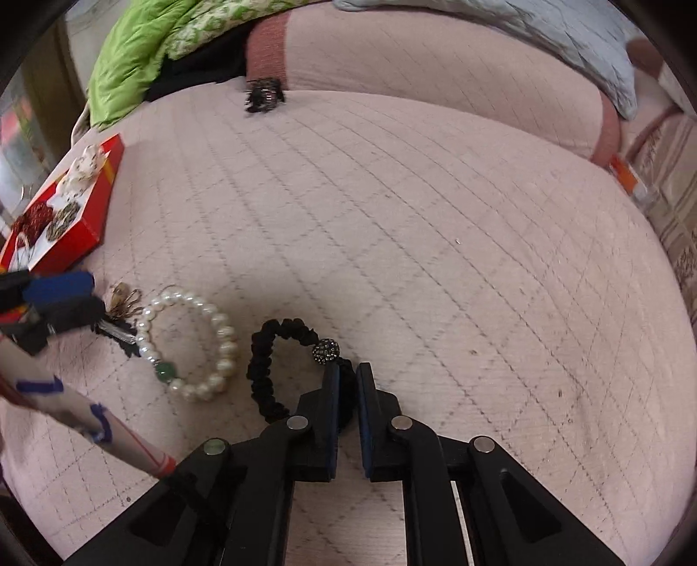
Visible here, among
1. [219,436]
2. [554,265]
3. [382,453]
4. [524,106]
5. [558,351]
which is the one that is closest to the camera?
[382,453]

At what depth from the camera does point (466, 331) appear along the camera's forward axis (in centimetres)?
14.4

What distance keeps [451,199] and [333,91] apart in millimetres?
315

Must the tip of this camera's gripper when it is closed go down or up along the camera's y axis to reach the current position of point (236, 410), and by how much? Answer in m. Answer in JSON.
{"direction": "down", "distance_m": 0.019}

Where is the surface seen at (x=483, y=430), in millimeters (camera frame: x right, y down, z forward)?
(74, 69, 116)

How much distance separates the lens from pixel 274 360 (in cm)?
13.3

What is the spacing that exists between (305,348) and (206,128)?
327mm

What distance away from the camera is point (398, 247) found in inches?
6.73

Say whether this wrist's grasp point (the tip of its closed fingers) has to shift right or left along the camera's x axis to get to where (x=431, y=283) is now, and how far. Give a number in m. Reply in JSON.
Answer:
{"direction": "right", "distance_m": 0.053}

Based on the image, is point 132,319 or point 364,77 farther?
point 364,77

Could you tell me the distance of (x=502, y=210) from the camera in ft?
0.643

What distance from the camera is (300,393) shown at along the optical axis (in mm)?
125

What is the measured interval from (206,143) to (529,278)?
0.350 meters

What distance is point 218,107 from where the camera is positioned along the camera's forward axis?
309 millimetres

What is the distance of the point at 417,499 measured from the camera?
47mm

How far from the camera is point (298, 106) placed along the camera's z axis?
289 mm

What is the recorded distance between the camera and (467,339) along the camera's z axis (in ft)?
0.464

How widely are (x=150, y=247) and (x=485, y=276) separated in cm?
24.9

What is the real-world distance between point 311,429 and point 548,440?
14.3cm

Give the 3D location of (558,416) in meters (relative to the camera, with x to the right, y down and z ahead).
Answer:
(0.134, 0.072, 0.115)

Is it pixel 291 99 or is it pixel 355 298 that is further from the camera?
pixel 291 99

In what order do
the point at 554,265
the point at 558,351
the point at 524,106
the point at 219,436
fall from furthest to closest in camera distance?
the point at 524,106
the point at 554,265
the point at 558,351
the point at 219,436

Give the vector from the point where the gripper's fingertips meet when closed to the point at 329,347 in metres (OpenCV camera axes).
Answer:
(-0.008, -0.013, 0.003)

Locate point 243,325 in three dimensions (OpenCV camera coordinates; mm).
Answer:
(-56, 14, 142)

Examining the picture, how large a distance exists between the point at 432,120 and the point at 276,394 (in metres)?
0.352

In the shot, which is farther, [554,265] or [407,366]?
[554,265]

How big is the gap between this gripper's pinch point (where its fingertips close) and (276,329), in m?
0.041
